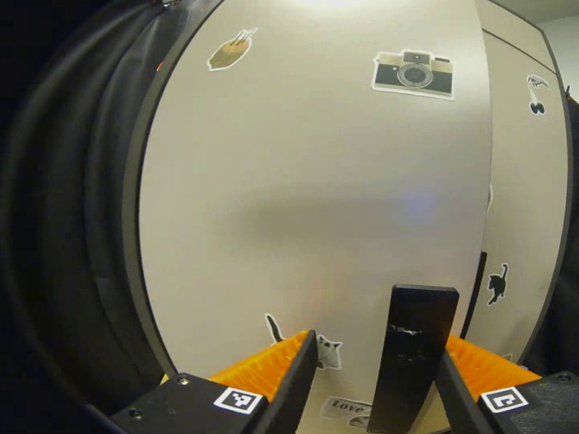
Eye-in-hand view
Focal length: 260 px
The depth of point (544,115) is 18 cm.
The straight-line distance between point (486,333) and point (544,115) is 34 cm.
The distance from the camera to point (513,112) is 18 cm.
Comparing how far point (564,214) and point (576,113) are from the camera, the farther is point (576,113).
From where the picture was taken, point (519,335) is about 21 cm away.
